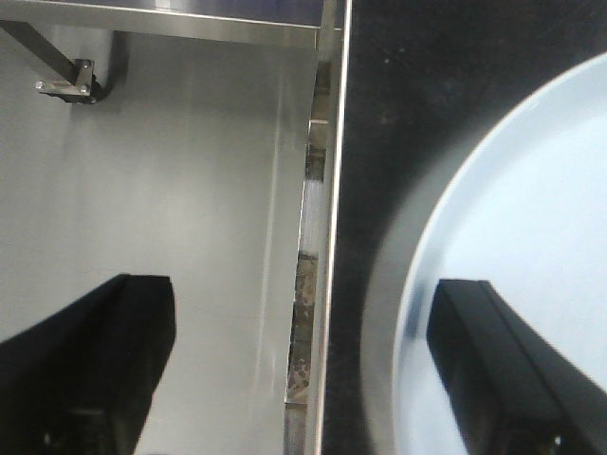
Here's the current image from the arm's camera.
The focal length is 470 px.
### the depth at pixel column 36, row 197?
approximately 94.0 centimeters

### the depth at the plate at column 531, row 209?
approximately 14.5 centimeters

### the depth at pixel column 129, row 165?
approximately 94.8 centimeters

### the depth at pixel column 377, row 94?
approximately 14.1 centimeters

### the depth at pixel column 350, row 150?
approximately 14.1 centimeters

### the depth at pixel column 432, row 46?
approximately 14.2 centimeters

